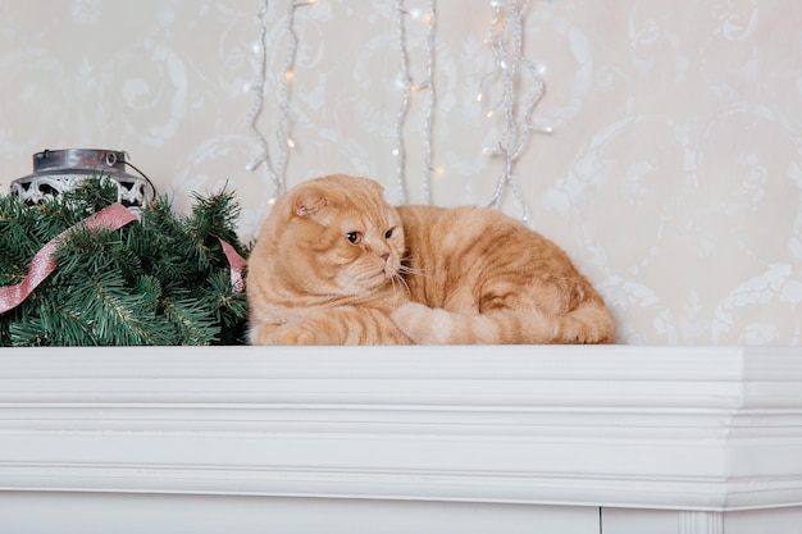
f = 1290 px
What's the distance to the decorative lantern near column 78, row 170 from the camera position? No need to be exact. Around 1.4 metres
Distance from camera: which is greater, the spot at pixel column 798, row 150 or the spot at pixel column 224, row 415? The spot at pixel column 798, row 150
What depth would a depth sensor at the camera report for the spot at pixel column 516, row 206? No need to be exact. Around 1.5 metres
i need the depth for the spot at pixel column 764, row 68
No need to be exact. Around 1.4 metres
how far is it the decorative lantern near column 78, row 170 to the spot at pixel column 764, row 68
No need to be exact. Around 0.8 metres
